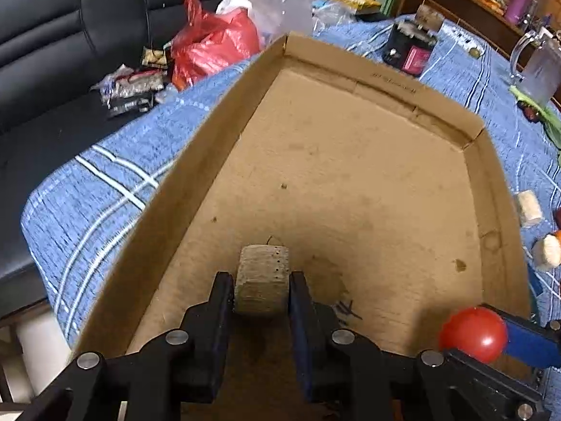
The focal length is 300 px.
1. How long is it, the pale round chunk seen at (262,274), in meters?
Approx. 0.029 m
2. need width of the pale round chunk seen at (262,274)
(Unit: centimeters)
Approx. 2.0 cm
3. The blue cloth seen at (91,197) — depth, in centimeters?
Approx. 15.1 cm
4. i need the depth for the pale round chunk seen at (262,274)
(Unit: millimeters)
Approx. 107 mm
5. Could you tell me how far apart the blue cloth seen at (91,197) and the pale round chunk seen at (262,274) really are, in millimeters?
Approx. 111 mm
